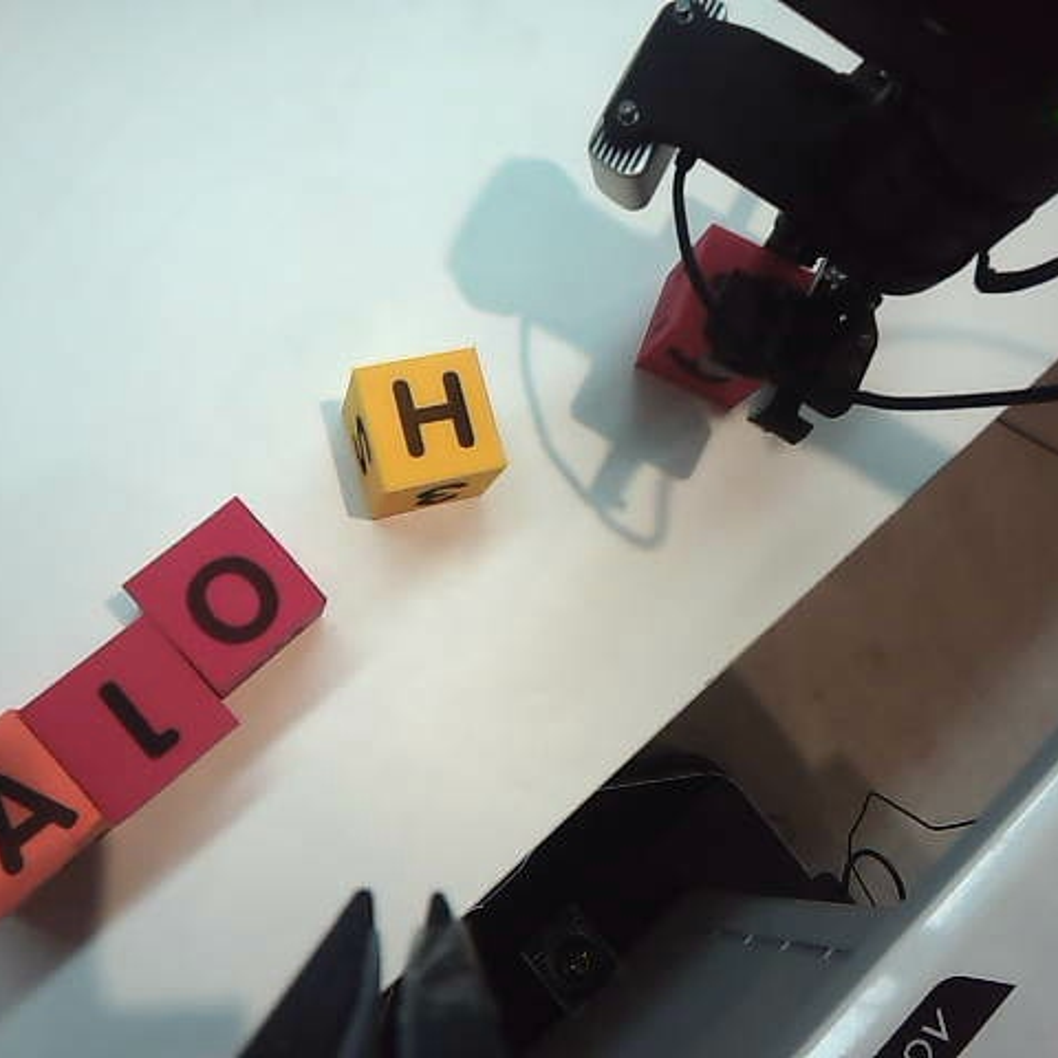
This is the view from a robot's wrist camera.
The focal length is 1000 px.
Is the pink-red block near [225, 594] small enough across to fit a 9 centimetres opening? (yes/no)
Yes

Depth reading at the pink-red block near [225, 594]?
Around 35.7 centimetres

